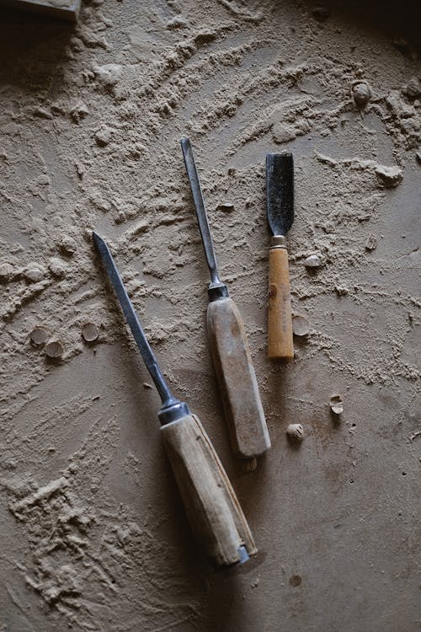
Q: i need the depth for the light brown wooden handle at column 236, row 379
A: approximately 63.5 cm
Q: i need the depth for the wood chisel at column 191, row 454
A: approximately 60.4 cm
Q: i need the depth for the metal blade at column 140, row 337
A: approximately 63.7 cm
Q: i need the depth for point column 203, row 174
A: approximately 68.1 cm
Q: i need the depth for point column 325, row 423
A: approximately 66.6 cm
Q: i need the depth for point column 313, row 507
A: approximately 65.5 cm
